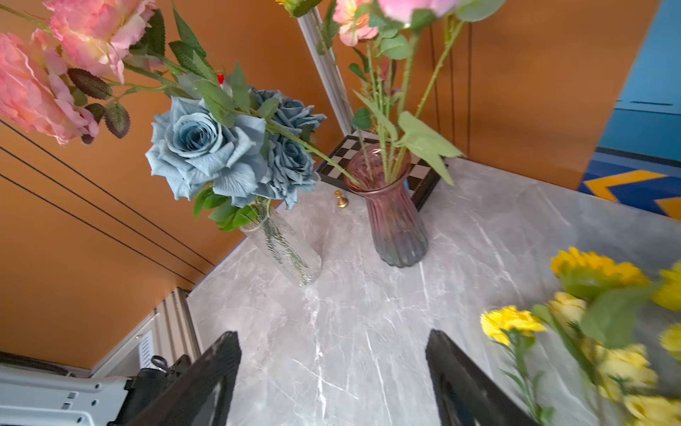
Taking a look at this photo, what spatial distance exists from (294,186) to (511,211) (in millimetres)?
414

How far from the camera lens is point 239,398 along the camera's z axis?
442 mm

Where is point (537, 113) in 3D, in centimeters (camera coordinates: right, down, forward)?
(35.3, -15.1, 41.0)

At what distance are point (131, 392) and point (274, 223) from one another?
331 millimetres

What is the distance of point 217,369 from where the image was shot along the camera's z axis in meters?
0.079

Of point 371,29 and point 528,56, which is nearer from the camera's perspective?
point 371,29

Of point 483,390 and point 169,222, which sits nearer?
point 483,390

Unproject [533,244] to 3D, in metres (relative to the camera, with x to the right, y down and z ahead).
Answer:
(0.340, 0.058, 0.403)

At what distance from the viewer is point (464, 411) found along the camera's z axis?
0.077 metres

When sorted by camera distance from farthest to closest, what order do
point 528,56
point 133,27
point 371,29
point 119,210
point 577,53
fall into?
point 119,210 → point 528,56 → point 577,53 → point 371,29 → point 133,27

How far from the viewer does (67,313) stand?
1.853ft

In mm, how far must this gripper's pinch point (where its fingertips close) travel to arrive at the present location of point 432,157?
142

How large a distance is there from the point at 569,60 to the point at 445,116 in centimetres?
22.6

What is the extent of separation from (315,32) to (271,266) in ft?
1.953

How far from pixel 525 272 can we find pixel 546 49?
315 mm

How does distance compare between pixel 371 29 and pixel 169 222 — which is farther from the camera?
pixel 169 222

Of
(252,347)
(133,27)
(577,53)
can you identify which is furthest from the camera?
(252,347)

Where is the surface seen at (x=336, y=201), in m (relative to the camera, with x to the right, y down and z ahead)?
(0.009, -0.016, 0.651)

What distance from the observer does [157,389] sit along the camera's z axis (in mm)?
403

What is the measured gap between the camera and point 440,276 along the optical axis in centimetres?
43.2

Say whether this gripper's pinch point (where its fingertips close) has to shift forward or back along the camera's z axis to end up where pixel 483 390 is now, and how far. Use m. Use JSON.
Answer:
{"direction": "back", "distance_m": 0.031}

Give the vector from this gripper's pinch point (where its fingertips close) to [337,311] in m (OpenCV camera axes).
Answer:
(0.008, 0.138, 0.373)

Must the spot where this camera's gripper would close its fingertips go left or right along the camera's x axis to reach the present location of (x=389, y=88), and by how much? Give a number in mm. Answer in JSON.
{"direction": "right", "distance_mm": 76}

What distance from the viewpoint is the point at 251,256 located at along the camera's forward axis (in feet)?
2.154

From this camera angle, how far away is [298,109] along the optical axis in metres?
0.309

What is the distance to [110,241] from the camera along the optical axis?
562 mm
